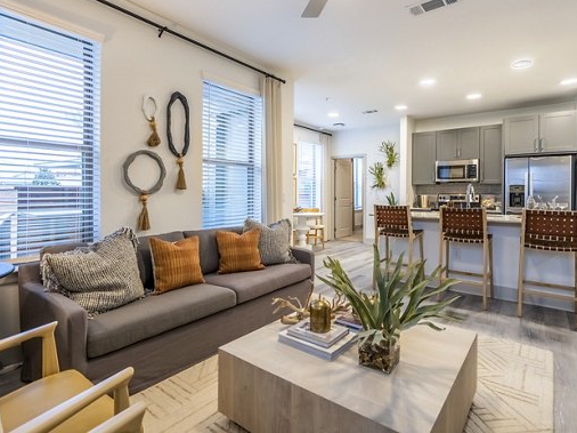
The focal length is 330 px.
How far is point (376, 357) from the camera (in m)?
1.45
